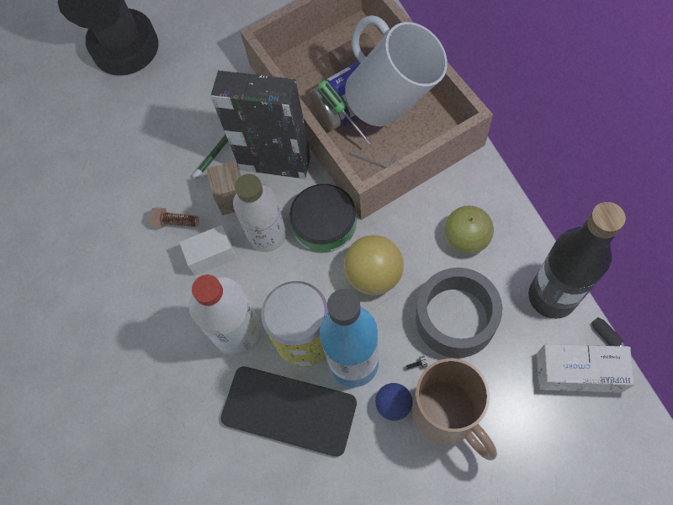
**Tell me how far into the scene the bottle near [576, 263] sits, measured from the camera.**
The bottle near [576, 263] sits about 708mm away.

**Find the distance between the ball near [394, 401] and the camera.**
Roughly 782mm from the viewpoint.

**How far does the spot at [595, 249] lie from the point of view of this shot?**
I'd say 682mm.

